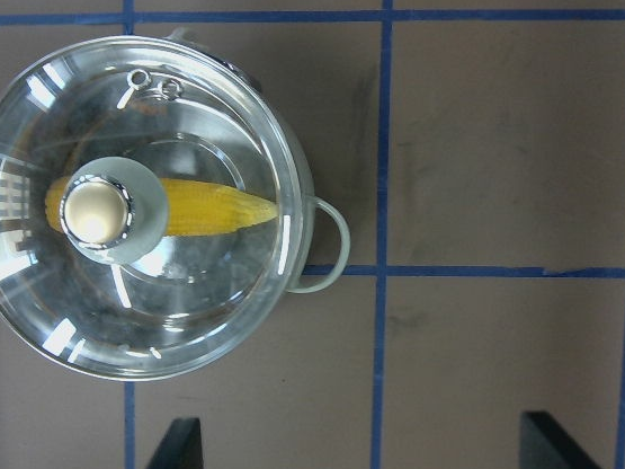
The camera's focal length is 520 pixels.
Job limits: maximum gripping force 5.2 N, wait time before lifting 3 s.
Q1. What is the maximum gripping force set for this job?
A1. 5.2 N

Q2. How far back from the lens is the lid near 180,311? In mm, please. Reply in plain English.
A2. The depth is 424 mm.

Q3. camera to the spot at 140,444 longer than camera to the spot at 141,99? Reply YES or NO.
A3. YES

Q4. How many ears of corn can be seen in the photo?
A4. There is one ear of corn.

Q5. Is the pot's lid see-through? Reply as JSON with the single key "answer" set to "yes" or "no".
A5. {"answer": "yes"}

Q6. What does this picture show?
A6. A metal pot with a clear glass lid and a yellow ear of corn inside sits on a brown surface marked with a grid of blue lines, with dark gripper tips at the bottom edge.

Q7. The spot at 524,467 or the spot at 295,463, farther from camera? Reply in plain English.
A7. the spot at 295,463

